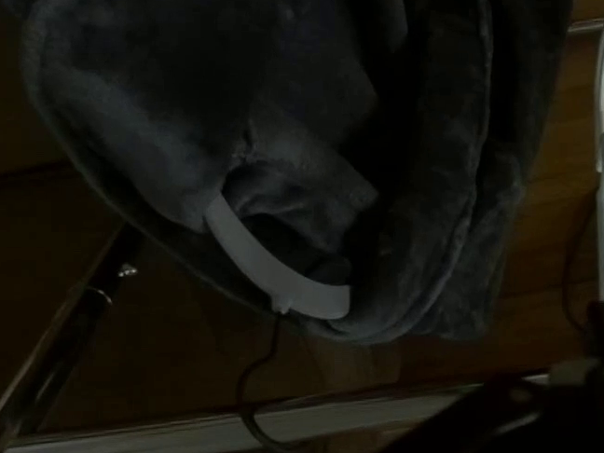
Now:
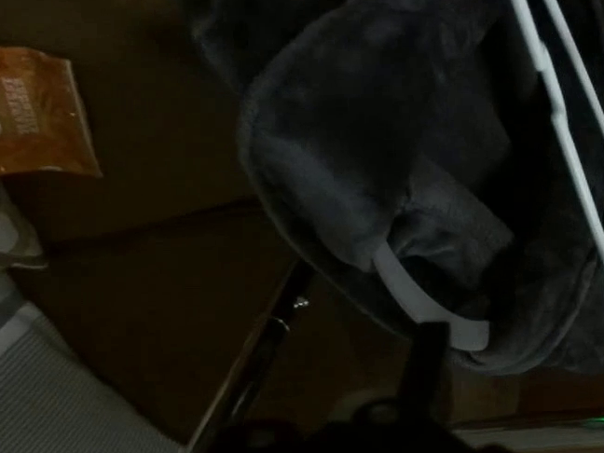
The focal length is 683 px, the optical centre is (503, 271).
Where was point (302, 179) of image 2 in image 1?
[109, 120]
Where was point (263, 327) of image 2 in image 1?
[78, 298]
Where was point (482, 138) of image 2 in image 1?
[345, 91]
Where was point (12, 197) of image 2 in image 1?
out of view
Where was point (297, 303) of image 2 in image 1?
[123, 271]
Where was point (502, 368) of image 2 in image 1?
[367, 337]
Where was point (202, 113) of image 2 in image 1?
[8, 55]
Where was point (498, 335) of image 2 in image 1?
[359, 300]
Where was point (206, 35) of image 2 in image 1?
out of view
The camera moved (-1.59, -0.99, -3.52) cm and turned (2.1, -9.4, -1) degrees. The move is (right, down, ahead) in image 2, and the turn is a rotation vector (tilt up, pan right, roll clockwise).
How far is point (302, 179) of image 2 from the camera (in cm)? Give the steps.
Match in image 1: (109, 120)
Lens distortion: small
Without the rotation = (109, 120) rotated by (-2.1, 9.4, 1) degrees = (251, 151)
Disparity in x = 251 - 302 = -51 px
Pixels from centre = 251 - 503 = -252 px
Depth = (focal length * move right - pixels from centre * move ahead) / disparity = (683 * (-1.59) - (-252) * (-3.52)) / (-51) = (-1085.97 - 887.04) / (-51) = -1973.01 / (-51) = 38.7 cm
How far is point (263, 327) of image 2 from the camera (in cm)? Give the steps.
Match in image 1: (78, 298)
Lens distortion: small
Without the rotation = (78, 298) rotated by (-2.1, 9.4, 1) degrees = (219, 314)
Disparity in x = 219 - 263 = -44 px
Pixels from centre = 219 - 503 = -284 px
Depth = (focal length * move right - pixels from centre * move ahead) / disparity = (683 * (-1.59) - (-284) * (-3.52)) / (-44) = (-1085.97 - 999.68) / (-44) = -2085.65 / (-44) = 47.4 cm
